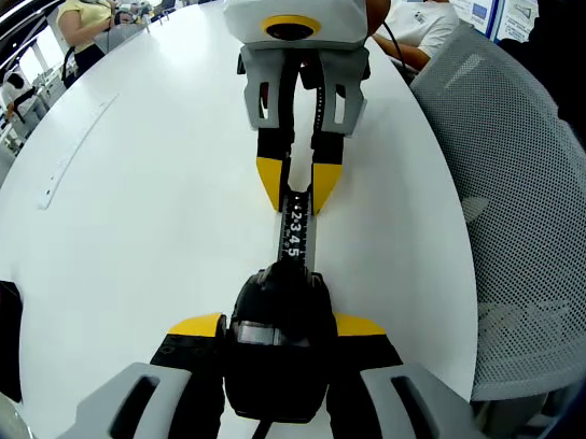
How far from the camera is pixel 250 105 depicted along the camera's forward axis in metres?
0.151

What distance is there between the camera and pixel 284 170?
17.5 centimetres

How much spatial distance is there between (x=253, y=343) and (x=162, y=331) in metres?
0.125

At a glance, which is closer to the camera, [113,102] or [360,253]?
[360,253]

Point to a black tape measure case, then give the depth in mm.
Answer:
(278, 342), 77 mm

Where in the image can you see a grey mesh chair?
(515, 229)

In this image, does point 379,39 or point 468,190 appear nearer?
point 468,190

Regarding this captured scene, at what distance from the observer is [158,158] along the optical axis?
231 millimetres

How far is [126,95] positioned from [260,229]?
436mm

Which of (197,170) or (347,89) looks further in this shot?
(197,170)

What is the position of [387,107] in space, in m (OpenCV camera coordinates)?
(0.130, -0.151, 0.263)

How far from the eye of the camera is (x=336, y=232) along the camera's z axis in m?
0.187

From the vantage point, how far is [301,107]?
0.260 m

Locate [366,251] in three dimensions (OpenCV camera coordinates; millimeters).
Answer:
(61, 26, 180)

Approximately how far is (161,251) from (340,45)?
0.708ft

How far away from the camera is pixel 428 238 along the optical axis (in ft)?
0.599

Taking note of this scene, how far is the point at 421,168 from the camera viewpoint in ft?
0.712

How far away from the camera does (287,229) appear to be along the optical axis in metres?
0.181

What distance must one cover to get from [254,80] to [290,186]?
0.093 metres
